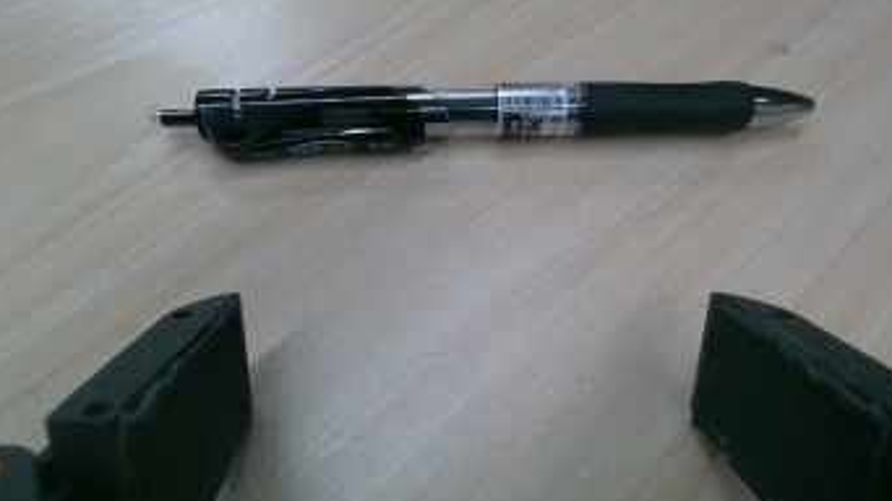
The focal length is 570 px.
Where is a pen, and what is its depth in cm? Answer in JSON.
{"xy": [264, 123], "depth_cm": 12.5}
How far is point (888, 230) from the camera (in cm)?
12.2
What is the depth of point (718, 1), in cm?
15.9
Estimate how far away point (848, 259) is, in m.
0.12
